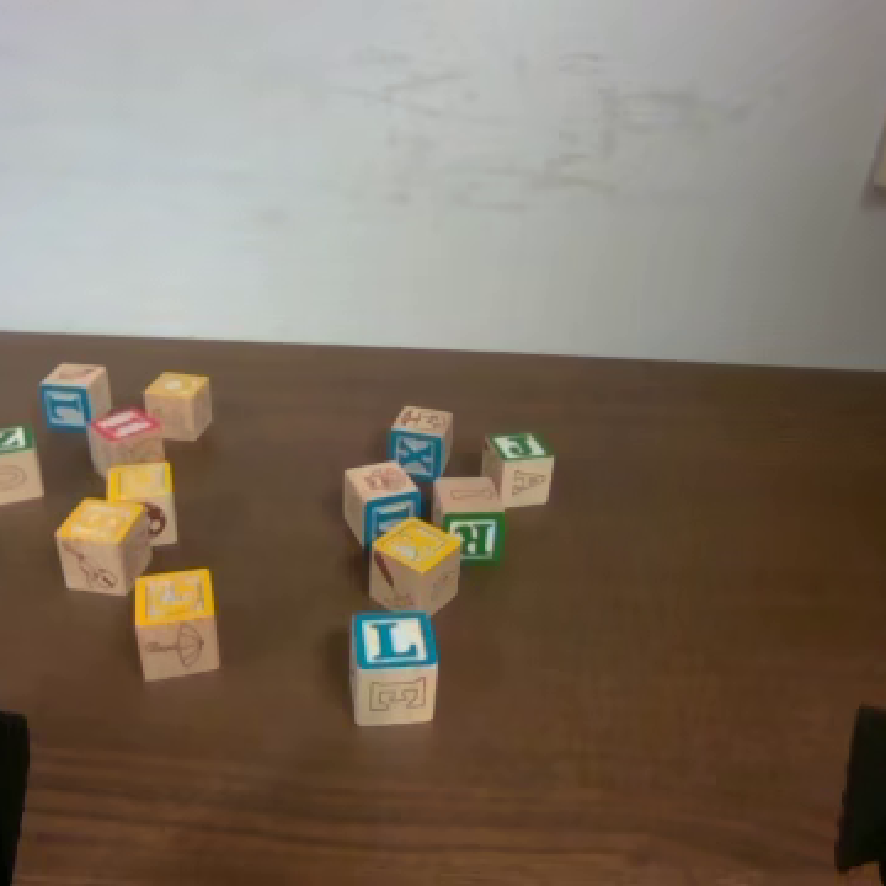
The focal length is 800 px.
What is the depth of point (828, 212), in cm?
58.4
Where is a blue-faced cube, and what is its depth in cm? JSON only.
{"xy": [382, 500], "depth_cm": 40.0}
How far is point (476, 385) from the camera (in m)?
0.593
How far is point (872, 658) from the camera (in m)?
0.355
